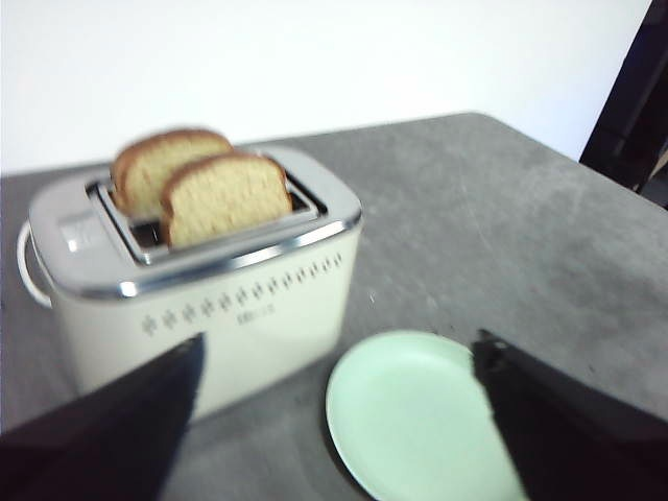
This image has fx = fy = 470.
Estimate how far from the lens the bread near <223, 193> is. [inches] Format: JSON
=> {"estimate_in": 13.9}
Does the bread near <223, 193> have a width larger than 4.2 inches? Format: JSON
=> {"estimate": false}
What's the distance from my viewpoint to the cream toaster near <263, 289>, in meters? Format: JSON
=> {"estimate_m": 0.365}
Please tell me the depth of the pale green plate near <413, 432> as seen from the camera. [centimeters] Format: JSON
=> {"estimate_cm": 44.7}
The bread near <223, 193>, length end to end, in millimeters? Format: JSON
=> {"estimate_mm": 95}
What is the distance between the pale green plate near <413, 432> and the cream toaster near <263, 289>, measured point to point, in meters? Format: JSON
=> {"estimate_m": 0.208}
